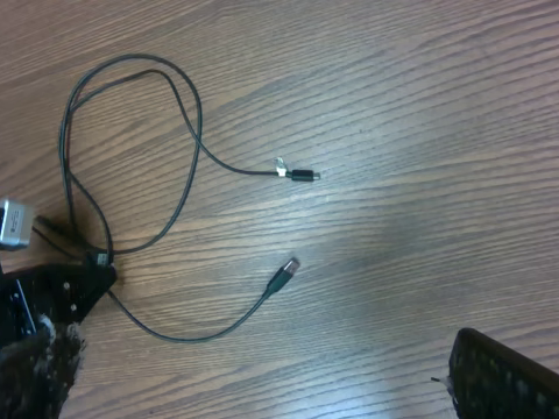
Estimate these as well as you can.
Range to the point at column 438, row 32 in mm? That's 359 mm.
How far does the camera sit from the point at column 501, row 189 in mm? That's 353 mm.
How far does the point at column 320, row 292 lie from the point of view of this shot in mm? 383 mm from the camera.
Tell me how far it is between the point at column 438, row 32 and the point at column 425, row 297. (Unit: mm) Approximately 253 mm.
Judging by depth only, is the point at column 425, row 297 nearer to the viewer than the point at column 35, row 136? True or false? true
Tell me how far into the scene the point at column 198, row 345 sits, measured from the camera. (Unit: mm) Maybe 406 mm.
More than 600 mm between the camera and the point at column 188, row 247? True or false? false
Any idea how far the point at column 35, row 136 is from the point at column 198, row 345 in mm? I get 309 mm.
